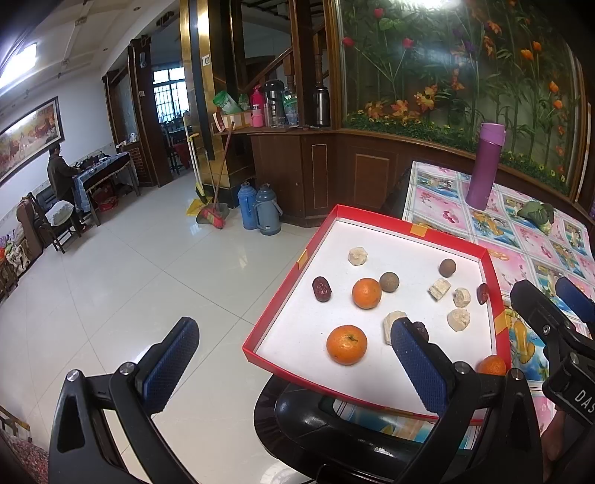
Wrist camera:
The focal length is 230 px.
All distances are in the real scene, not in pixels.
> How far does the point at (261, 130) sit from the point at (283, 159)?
264 millimetres
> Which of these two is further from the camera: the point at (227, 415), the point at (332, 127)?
the point at (332, 127)
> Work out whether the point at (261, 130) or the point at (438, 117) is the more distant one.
the point at (261, 130)
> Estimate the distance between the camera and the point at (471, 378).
51 millimetres
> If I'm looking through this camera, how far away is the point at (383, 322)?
202 millimetres
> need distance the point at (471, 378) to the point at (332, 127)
1554 millimetres
